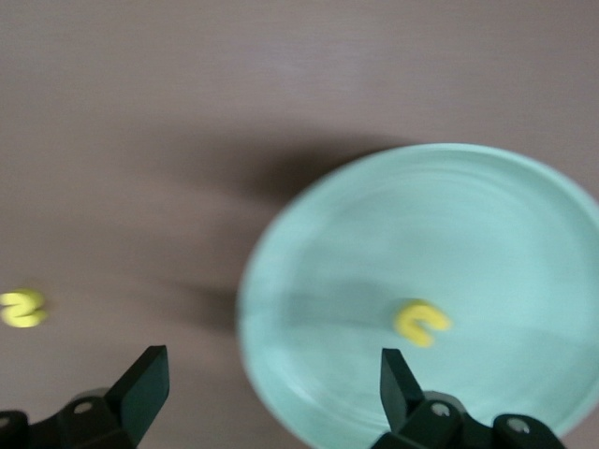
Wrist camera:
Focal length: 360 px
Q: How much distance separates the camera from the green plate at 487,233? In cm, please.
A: 19.3
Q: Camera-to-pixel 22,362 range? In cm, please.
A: 25.0
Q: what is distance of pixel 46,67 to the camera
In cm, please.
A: 19.2
